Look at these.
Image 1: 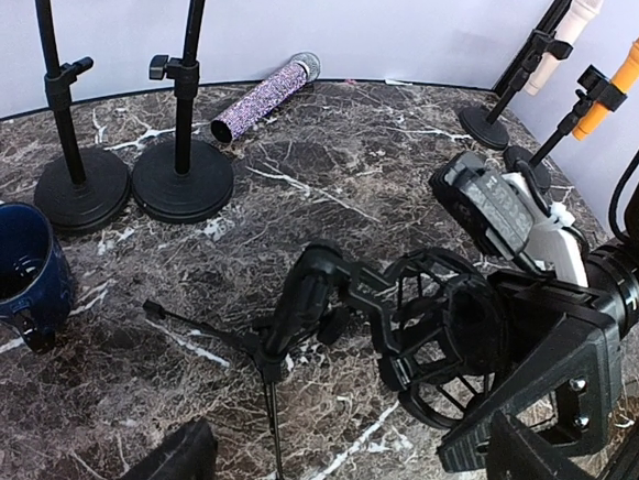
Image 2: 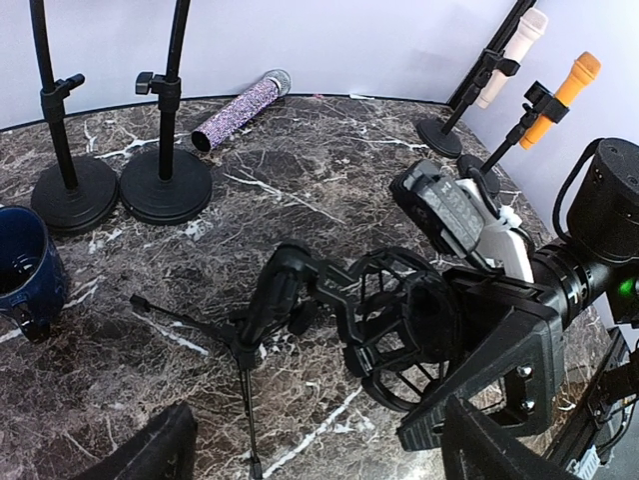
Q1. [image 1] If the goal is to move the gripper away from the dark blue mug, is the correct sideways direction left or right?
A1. right

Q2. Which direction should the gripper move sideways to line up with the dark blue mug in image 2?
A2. left

